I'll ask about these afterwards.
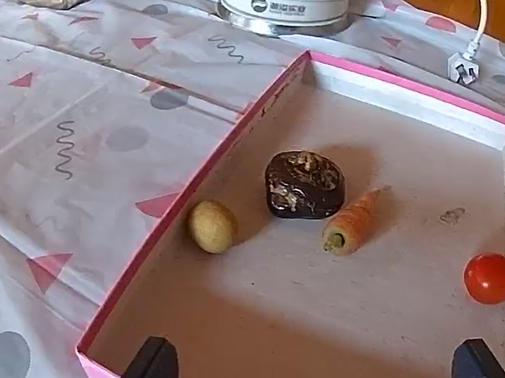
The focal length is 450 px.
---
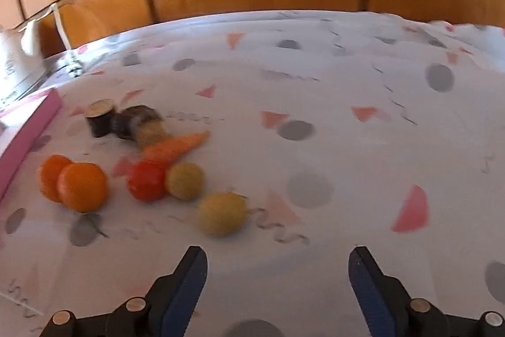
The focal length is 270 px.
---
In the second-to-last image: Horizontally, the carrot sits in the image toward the right.
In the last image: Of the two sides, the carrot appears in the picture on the left.
